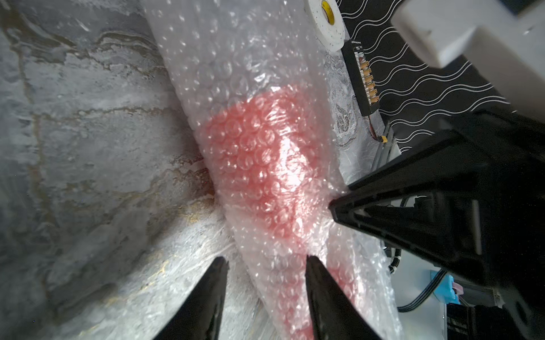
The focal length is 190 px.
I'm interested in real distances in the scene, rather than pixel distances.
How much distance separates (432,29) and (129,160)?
0.177m

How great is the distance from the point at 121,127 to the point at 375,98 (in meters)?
0.430

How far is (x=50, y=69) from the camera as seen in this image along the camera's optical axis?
10.7 cm

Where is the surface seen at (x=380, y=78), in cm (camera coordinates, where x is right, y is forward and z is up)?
(28.0, 47.8, 20.0)

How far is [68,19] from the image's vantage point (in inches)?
4.55

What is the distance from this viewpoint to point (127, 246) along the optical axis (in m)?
0.118

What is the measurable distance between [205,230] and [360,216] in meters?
0.116

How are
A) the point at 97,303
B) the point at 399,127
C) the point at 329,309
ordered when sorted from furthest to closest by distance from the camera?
the point at 399,127
the point at 97,303
the point at 329,309

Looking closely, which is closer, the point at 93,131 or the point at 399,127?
the point at 93,131

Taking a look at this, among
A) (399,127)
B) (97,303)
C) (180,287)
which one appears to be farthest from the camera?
(399,127)

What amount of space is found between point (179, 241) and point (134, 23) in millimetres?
152

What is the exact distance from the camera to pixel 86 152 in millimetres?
112

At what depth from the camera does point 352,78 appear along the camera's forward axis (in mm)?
382

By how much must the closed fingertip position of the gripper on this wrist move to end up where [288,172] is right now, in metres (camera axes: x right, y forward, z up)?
(0.012, 0.029, 0.045)

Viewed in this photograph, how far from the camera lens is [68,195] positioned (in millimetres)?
105

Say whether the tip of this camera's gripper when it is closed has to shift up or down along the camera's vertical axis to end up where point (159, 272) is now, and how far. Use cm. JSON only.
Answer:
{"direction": "down", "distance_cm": 1.8}

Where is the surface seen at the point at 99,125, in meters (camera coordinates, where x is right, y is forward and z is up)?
(-0.105, 0.118, 0.022)

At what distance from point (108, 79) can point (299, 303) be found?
0.193 metres

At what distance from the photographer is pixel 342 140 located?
318 mm

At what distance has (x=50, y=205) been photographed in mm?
100

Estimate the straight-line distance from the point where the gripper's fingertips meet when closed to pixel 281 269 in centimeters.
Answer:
4.4

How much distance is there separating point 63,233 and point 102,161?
40 millimetres

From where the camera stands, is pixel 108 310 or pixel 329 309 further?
pixel 108 310

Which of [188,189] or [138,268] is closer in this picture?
[138,268]

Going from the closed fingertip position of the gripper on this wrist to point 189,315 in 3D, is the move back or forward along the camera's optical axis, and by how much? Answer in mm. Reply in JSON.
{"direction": "back", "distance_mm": 34}

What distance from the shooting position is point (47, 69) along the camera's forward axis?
0.107 m

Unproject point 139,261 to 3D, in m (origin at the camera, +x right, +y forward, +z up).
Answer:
(-0.083, 0.121, -0.059)
